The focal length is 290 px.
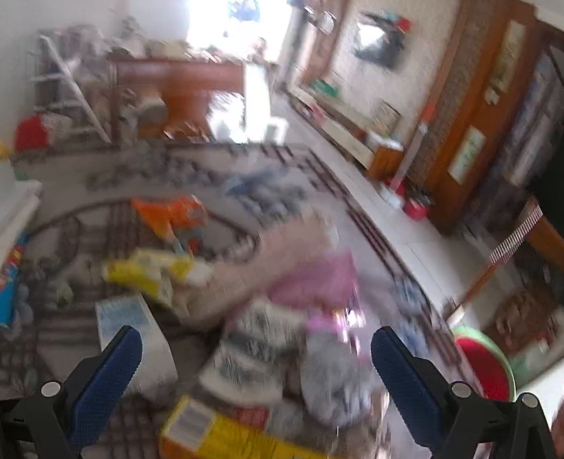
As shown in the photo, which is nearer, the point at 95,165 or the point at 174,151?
the point at 95,165

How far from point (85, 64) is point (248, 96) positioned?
3.207ft

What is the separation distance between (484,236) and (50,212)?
3.253 m

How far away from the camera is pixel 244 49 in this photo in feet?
14.851

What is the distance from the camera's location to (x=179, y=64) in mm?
566

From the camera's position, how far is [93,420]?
55 mm

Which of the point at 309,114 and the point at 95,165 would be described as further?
the point at 309,114

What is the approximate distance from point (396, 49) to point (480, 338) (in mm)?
2972

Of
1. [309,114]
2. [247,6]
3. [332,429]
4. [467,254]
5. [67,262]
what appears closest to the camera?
[332,429]

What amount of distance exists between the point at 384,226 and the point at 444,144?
3.179ft

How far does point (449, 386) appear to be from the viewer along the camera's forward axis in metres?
0.066

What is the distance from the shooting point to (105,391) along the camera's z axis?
66 mm

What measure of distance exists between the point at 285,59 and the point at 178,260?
502.2 cm

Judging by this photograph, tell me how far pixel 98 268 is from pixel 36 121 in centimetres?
77.7

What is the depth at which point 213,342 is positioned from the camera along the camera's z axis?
0.284 m

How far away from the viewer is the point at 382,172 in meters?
2.618

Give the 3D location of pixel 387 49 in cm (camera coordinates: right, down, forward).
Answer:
(117.8, -196.3, 251.8)

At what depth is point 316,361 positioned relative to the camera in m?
0.200

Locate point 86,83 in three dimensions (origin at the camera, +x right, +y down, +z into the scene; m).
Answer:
(-0.769, -0.616, 0.846)

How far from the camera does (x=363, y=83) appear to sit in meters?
3.017

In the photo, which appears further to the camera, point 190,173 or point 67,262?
point 190,173

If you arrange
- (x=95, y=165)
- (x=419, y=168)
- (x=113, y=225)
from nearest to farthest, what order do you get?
(x=113, y=225) → (x=95, y=165) → (x=419, y=168)

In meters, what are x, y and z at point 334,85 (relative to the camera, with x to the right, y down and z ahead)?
(0.739, -1.947, 3.481)
